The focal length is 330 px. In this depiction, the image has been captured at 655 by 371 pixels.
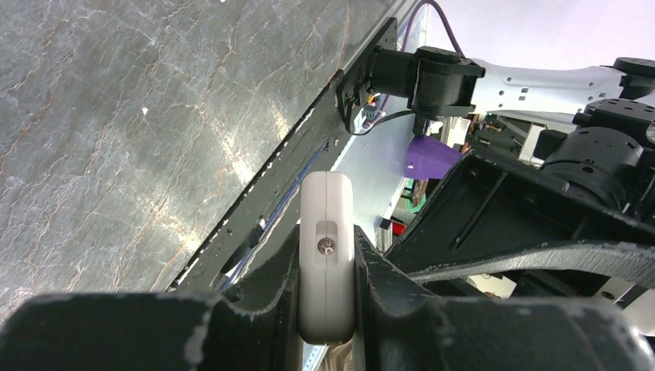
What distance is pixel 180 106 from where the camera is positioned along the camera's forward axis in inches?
8.93

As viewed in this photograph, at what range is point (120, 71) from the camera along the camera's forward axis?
0.185 m

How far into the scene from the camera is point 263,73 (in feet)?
0.966

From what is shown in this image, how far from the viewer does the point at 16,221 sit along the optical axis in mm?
162

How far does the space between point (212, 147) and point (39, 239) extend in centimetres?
12.4

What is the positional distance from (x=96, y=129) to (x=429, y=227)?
0.187m

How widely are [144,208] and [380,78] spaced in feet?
1.184

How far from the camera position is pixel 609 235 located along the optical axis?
144mm

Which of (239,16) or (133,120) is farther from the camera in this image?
(239,16)

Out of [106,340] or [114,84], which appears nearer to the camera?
[106,340]

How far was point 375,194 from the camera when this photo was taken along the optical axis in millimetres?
744

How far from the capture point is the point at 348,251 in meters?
0.095

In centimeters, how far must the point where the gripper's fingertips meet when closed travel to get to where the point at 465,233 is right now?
6.6

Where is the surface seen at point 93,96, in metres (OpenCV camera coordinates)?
(-0.128, -0.048, 0.176)

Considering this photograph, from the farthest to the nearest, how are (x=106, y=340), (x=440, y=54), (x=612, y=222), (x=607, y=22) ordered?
(x=607, y=22), (x=440, y=54), (x=612, y=222), (x=106, y=340)

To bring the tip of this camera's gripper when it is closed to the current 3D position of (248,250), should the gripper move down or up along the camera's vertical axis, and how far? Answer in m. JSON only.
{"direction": "down", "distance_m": 0.048}

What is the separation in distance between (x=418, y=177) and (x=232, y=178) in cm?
72.4

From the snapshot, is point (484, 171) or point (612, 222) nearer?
point (612, 222)

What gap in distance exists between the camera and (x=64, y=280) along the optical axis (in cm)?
19.1

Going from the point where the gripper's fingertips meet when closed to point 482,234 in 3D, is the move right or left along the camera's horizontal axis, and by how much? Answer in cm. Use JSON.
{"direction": "right", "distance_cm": 7.4}

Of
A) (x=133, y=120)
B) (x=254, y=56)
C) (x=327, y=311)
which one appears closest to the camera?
(x=327, y=311)

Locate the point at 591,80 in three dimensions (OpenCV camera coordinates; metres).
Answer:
(0.332, -0.135, 0.422)

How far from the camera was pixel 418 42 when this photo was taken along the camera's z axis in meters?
0.696

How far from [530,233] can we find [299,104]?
268 millimetres

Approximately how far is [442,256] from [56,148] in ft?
0.655

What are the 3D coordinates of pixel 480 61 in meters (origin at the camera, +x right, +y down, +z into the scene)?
(0.193, -0.162, 0.432)

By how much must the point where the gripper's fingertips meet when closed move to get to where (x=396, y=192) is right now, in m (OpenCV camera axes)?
(0.183, 0.001, 0.794)
